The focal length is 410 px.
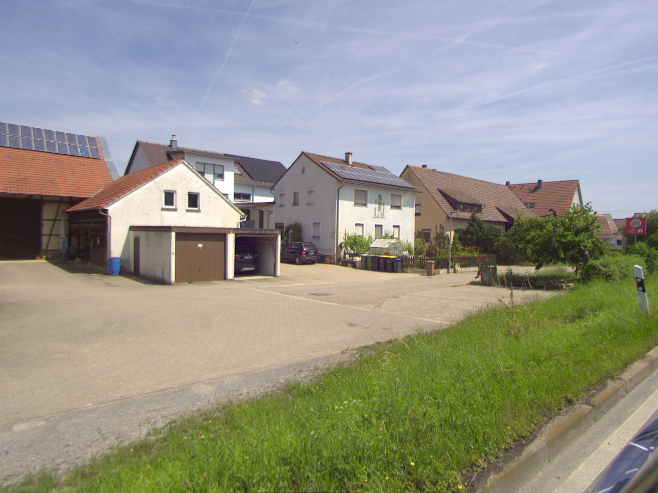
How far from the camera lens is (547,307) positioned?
1075 centimetres

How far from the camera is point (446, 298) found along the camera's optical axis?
48.7 feet

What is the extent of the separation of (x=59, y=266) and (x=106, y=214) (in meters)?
7.45

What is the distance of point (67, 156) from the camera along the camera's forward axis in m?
32.7

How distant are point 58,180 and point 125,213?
1187 cm

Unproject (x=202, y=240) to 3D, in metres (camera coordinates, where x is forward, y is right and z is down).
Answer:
(18.96, -5.91, -0.25)

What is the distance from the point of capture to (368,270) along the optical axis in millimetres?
28686

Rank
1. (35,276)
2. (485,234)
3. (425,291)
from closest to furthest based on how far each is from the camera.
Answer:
(425,291), (35,276), (485,234)

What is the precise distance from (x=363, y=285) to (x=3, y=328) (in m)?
13.9

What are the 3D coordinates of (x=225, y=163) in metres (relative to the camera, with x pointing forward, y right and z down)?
(38.81, -9.89, -7.64)

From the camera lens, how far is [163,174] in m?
23.3

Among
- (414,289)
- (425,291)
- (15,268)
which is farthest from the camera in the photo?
(15,268)

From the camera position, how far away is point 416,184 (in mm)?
46635

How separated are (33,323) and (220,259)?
10.7m

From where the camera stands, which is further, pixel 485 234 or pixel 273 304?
pixel 485 234

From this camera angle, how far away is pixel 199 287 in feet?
55.8

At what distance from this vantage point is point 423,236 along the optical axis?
46.1 metres

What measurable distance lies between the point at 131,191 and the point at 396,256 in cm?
1700

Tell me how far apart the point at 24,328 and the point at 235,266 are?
12754 mm

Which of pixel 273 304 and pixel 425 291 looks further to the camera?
pixel 425 291

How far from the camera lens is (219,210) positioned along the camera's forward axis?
84.7 feet

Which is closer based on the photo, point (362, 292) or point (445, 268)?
point (362, 292)

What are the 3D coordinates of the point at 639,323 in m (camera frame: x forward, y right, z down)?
(6.69, 4.94, 1.19)
